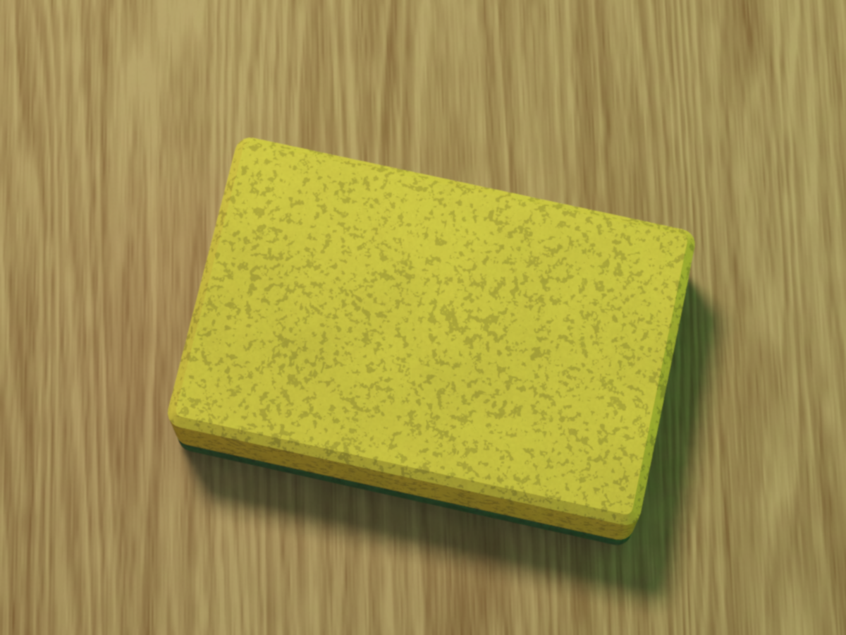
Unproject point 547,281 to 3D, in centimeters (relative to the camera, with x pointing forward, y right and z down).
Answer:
(56.3, 2.8, -0.8)

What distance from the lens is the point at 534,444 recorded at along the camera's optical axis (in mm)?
553

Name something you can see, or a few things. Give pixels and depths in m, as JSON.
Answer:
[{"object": "sponge", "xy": [433, 341], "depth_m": 0.560}]

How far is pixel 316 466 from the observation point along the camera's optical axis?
56.4cm

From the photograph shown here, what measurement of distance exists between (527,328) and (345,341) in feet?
0.135

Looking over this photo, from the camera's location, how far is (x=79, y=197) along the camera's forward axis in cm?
59.8

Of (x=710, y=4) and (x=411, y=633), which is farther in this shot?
(x=710, y=4)

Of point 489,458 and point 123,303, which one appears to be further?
point 123,303

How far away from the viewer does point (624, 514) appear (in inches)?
21.62

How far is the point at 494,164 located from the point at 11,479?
13.6 cm

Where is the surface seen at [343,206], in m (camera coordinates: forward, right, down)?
(0.568, -0.018, -0.025)

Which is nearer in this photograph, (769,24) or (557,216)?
(557,216)

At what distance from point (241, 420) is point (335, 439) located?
0.021m

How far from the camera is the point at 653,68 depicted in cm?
60.7

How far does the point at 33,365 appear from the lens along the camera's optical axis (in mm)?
587

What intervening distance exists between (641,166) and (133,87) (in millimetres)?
124

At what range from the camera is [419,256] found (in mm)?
565

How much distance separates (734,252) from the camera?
1.949 feet
